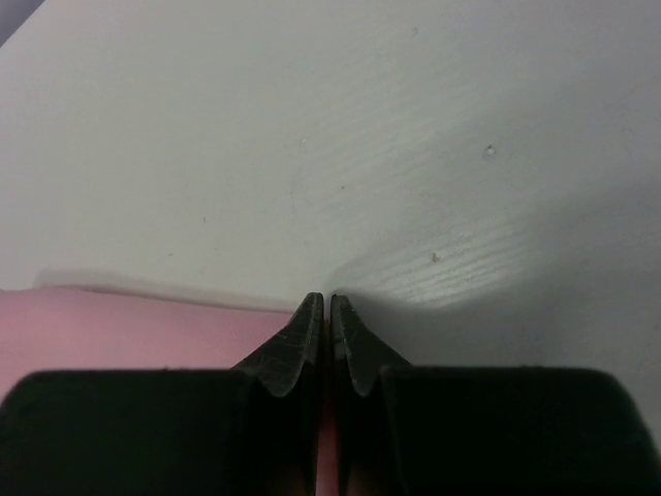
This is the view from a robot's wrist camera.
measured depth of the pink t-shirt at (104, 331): 21.4 cm
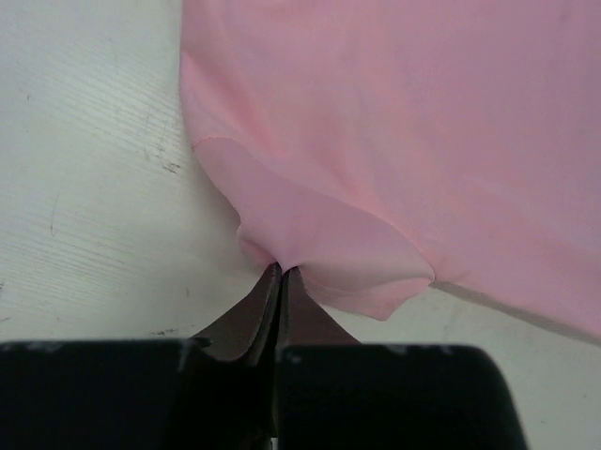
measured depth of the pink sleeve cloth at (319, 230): 23.7 cm
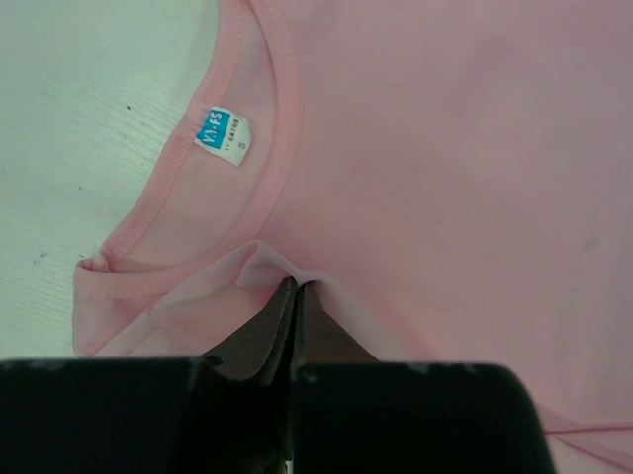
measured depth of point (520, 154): 25.0 cm
